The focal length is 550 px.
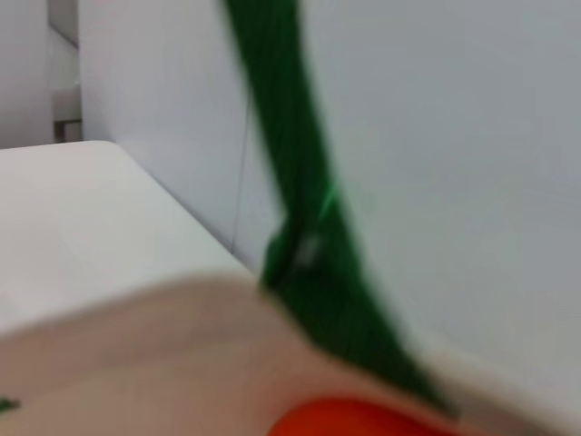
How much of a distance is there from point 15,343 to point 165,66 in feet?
1.012

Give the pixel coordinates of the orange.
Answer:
(355, 420)

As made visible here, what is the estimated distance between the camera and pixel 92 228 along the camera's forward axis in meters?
0.528

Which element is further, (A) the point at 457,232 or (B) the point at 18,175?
(B) the point at 18,175

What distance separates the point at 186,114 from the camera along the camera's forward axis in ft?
1.792

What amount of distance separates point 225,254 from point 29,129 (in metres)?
0.419

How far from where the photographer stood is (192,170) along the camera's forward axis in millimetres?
560

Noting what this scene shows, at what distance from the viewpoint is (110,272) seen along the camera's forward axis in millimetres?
469

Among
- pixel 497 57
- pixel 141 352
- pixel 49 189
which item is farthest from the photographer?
pixel 49 189

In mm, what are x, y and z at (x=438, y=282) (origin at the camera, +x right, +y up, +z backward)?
(85, -38, -329)

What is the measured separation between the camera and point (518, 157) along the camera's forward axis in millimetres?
273

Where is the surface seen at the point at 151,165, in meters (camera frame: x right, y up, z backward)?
(-0.170, 0.062, -0.642)

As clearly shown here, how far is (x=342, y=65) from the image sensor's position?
360 millimetres

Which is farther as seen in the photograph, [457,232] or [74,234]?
[74,234]

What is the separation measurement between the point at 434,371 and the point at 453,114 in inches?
6.19

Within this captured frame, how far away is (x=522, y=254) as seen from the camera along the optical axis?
0.282m

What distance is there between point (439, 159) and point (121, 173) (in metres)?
0.437

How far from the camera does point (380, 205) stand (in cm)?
35.6

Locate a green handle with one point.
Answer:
[300,219]
